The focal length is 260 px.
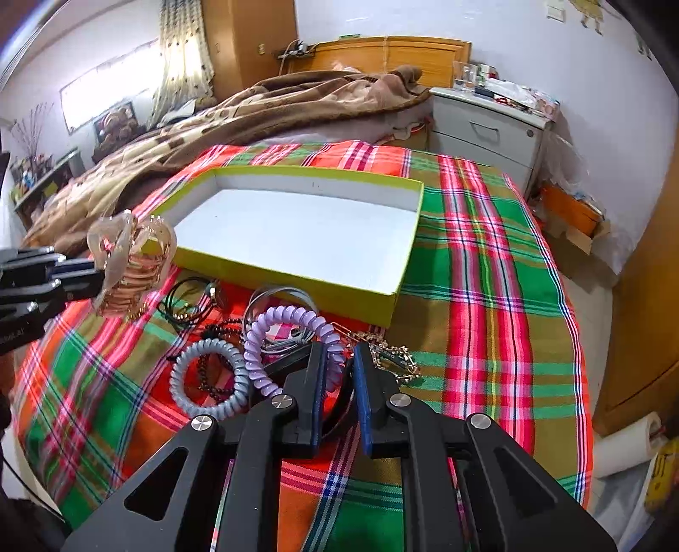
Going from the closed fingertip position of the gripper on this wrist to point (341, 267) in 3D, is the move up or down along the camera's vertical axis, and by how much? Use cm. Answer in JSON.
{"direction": "up", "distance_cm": 5.0}

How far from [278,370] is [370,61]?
164.3 centimetres

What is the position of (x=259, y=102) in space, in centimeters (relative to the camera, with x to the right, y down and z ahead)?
(-34.6, -81.2, 91.9)

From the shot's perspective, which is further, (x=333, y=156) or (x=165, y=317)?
(x=333, y=156)

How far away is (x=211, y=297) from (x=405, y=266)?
0.140 metres

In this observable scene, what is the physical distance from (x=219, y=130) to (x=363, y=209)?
1.719ft

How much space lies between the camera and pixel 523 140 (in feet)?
1.802

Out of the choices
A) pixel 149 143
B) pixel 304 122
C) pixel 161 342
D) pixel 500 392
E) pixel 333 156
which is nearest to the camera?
pixel 500 392

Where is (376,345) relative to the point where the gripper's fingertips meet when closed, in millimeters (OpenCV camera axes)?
(23, 1, 28)

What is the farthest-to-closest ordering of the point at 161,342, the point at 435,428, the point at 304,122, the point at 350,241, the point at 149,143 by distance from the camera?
the point at 149,143
the point at 304,122
the point at 350,241
the point at 161,342
the point at 435,428

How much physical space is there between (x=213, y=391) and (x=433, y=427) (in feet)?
0.430

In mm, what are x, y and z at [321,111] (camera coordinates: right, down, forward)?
(-46, -478, 607)

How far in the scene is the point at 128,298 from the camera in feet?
0.341

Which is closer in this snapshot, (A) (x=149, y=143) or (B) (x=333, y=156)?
(B) (x=333, y=156)

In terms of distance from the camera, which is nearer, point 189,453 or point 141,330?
point 189,453

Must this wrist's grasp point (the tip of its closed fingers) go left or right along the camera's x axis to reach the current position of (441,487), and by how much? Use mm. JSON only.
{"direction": "right", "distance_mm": 22}

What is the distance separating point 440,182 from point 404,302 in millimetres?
206

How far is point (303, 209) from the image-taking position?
0.264 metres

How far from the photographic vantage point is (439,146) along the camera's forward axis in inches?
31.17

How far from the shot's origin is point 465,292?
7.19 inches

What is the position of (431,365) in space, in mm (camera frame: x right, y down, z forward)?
(58, 50, 149)

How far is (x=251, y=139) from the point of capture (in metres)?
0.537

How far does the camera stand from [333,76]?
1.079m

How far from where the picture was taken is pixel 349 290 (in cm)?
15.0

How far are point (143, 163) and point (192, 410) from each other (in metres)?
0.894

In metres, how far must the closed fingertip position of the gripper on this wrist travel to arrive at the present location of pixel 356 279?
0.078

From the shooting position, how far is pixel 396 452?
63 mm
